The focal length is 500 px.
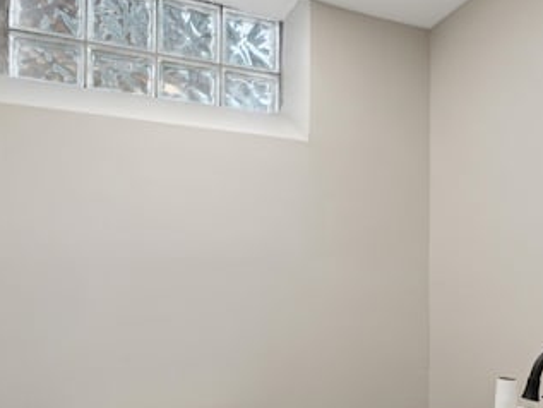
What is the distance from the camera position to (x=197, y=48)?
6.13 feet

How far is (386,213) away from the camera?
1765 mm

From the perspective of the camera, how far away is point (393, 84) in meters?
1.83

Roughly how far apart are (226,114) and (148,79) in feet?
0.94

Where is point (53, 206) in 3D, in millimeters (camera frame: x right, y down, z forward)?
(-587, 18, 1518)

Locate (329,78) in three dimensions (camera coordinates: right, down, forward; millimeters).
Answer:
(208, -418, 1761)

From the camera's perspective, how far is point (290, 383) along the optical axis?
1.60 metres

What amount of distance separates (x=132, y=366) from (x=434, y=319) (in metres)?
1.01

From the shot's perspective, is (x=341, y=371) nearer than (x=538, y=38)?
No

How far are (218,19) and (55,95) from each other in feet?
2.04

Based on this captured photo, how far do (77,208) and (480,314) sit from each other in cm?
124

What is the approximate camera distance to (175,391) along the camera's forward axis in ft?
4.98

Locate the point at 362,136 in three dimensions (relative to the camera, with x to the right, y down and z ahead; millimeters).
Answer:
(325, -231, 1775)

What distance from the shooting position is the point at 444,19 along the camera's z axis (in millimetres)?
1820

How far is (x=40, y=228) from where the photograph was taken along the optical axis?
1.50 m

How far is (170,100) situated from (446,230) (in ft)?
3.31

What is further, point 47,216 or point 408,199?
point 408,199

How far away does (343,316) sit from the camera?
1.67m

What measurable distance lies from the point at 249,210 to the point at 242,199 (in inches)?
1.5

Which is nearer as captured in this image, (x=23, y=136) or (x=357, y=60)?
(x=23, y=136)

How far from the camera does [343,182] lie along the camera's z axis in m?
1.74
